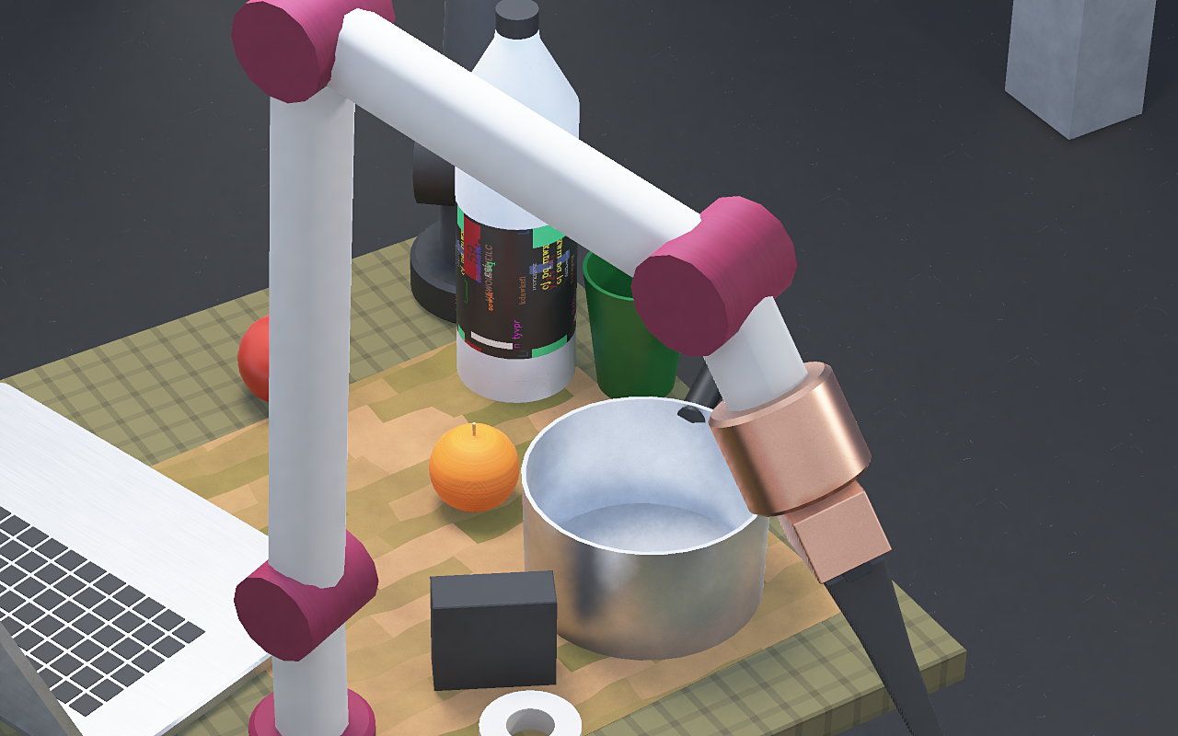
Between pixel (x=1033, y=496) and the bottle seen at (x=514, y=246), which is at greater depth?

pixel (x=1033, y=496)

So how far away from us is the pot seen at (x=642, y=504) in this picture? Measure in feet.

8.6

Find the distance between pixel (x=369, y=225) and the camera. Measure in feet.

14.3

